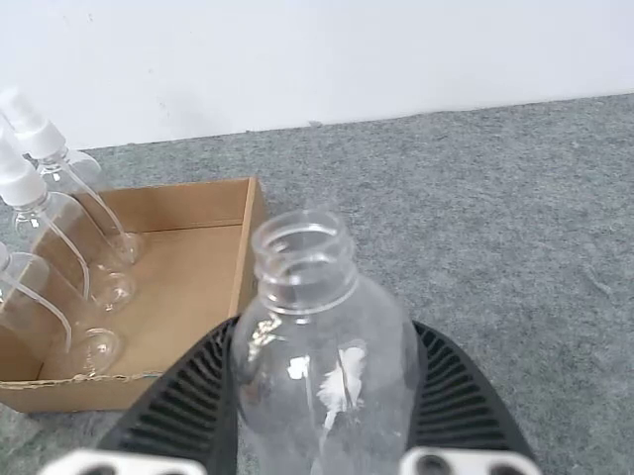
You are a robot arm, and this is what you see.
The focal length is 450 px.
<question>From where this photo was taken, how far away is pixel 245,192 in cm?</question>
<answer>34.6 cm</answer>
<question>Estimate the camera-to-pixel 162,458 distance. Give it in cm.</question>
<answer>7.7 cm</answer>
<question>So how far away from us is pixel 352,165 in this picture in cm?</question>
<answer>41.8 cm</answer>
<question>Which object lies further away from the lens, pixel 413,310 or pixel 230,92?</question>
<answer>Pixel 230,92</answer>
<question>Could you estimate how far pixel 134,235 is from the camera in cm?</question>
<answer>37.1 cm</answer>
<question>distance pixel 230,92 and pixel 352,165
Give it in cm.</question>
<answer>14.1 cm</answer>
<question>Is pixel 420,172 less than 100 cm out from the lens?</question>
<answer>Yes</answer>
